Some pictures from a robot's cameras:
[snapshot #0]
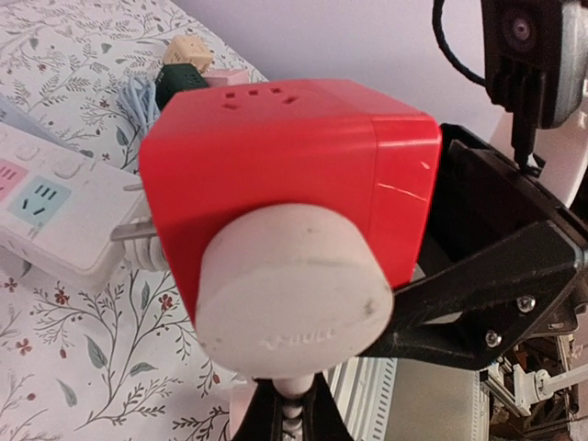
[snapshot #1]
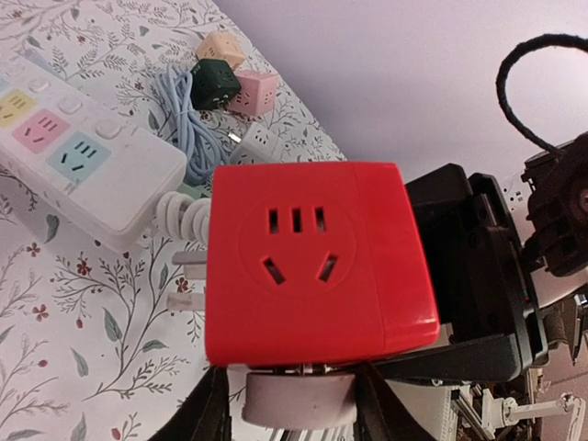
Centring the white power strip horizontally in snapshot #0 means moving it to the right.
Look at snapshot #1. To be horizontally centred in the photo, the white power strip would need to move right.
